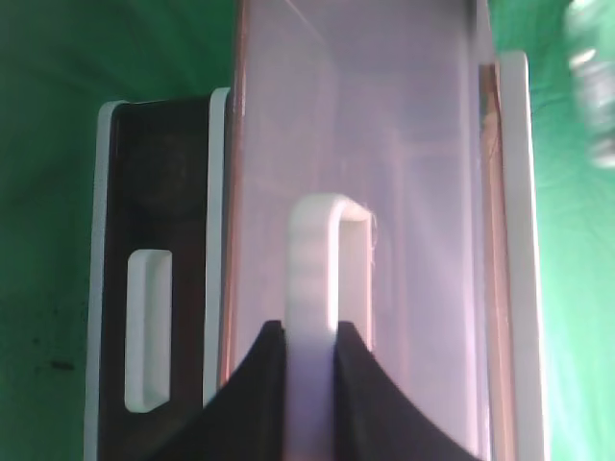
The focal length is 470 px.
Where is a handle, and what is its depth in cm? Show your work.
Pixel: (148, 297)
Edge pixels: (147, 411), (149, 250)
Size in pixels = √((149 − 147)² + (411 − 250)²) = 161 px
Real size ≈ 9.8 cm
Distance from the camera = focal length × real size ÷ size in pixels = 470 × 9.8 ÷ 161 = 28.6 cm
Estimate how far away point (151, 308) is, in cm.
30.0
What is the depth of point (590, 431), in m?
0.437
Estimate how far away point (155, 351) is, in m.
0.300
